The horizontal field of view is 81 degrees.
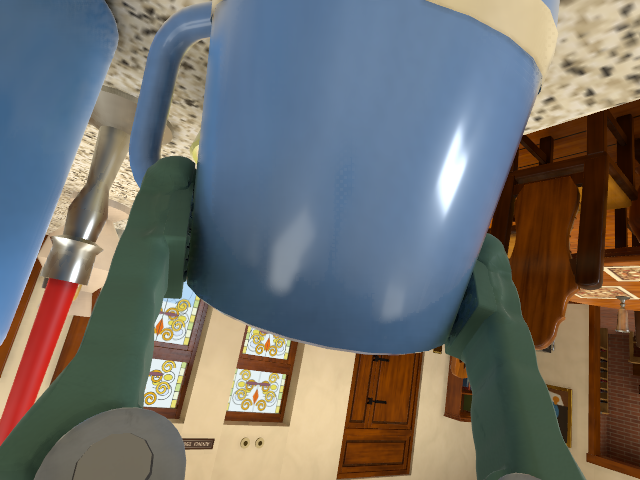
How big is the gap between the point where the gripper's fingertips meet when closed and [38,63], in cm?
16.6

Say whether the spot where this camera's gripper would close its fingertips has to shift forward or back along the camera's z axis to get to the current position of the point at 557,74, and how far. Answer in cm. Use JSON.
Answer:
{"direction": "forward", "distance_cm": 7.3}

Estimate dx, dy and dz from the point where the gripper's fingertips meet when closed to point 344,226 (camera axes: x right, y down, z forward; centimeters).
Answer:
(0.2, 0.0, -5.4)

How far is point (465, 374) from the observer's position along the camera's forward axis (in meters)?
2.695

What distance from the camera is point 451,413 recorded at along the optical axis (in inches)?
195.80

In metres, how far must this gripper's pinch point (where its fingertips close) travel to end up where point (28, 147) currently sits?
0.154

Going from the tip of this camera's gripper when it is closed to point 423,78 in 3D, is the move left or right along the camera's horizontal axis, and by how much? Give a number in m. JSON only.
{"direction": "right", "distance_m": 0.018}

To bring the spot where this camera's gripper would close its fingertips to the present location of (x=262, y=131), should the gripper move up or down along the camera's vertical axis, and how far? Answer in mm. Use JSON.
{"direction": "up", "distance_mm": 21}

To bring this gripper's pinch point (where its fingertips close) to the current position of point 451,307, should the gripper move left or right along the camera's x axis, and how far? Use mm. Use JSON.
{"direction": "right", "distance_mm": 32}

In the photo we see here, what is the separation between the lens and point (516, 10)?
0.078 meters

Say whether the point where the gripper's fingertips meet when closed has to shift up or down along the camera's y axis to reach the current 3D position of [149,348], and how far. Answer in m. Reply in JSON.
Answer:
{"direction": "down", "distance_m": 0.025}

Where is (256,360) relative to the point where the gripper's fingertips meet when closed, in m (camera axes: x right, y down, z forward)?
(-0.624, 1.181, 3.556)

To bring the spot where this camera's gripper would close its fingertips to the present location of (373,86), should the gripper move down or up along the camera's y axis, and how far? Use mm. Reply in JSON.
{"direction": "up", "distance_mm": 28}

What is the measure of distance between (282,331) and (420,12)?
0.072 meters

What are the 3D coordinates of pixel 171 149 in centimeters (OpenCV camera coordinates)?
(-15.8, -9.6, 40.2)

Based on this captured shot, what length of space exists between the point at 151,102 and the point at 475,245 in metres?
0.131

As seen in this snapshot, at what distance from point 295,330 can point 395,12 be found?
69 millimetres

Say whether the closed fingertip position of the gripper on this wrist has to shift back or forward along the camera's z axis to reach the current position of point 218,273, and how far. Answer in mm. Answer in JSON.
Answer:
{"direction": "back", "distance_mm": 42}

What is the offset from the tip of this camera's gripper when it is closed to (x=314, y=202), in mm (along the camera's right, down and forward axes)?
(-5, -5, -55)

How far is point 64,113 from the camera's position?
196mm
